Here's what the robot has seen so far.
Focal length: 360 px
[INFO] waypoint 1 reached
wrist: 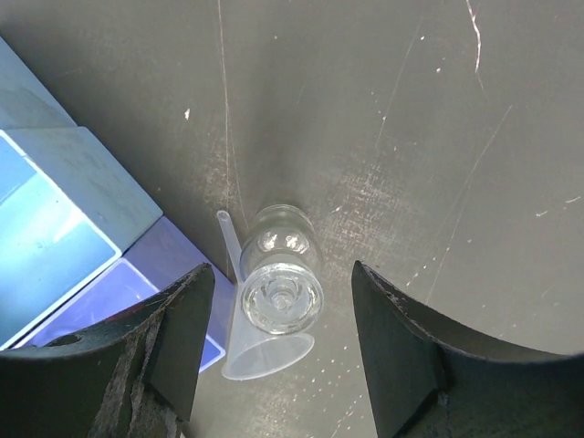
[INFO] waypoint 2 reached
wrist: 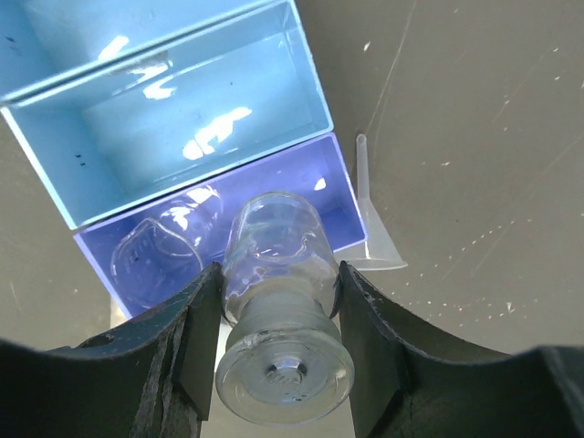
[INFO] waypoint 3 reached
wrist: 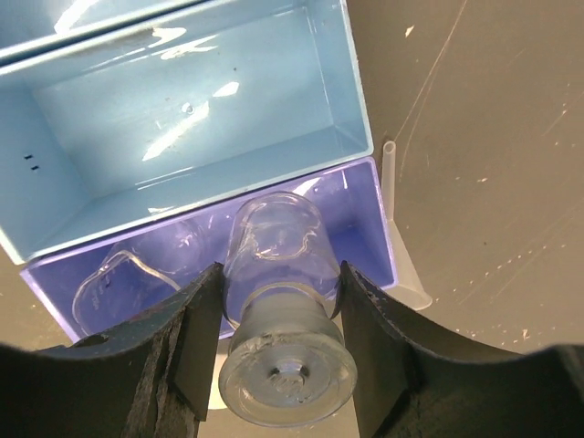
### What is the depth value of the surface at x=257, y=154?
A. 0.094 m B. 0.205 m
B

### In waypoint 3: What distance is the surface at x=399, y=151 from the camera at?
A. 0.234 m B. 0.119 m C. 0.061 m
A

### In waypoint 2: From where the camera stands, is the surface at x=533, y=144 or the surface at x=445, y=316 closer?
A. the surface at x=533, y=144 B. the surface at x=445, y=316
A

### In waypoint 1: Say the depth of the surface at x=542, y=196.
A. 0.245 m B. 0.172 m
A

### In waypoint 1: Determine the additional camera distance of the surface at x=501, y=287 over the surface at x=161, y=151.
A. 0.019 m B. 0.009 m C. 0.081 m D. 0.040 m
D

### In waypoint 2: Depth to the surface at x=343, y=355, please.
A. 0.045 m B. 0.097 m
B

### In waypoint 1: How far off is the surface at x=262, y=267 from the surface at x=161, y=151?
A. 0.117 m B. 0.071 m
A

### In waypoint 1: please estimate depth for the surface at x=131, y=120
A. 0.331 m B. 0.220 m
B

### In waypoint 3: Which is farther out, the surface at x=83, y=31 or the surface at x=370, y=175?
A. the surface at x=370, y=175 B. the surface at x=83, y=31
A

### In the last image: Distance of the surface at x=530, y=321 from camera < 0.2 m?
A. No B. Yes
A

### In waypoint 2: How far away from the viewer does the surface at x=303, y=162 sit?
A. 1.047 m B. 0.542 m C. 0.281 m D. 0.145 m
C

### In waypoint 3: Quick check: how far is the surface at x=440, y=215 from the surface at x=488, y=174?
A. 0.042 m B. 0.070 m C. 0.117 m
A

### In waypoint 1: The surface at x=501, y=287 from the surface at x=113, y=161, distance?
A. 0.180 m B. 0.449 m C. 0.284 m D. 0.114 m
C

